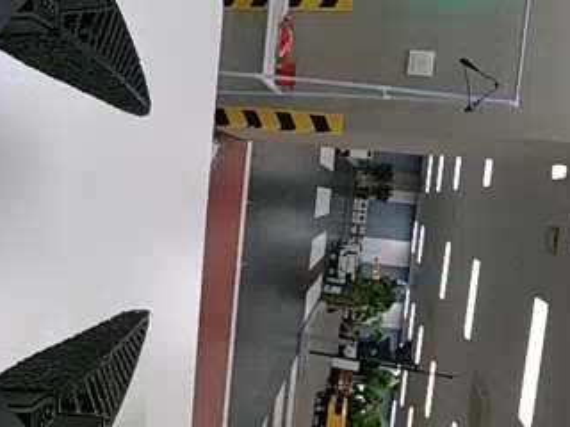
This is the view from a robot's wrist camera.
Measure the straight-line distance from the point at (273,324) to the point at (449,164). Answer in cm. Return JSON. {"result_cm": 614.7}
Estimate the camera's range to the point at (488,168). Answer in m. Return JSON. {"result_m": 5.686}
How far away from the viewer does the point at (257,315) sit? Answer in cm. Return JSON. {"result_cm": 385.7}
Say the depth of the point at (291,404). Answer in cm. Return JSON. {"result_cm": 596.6}
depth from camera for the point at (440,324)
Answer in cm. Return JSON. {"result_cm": 780.8}
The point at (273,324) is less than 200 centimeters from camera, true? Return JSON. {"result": false}
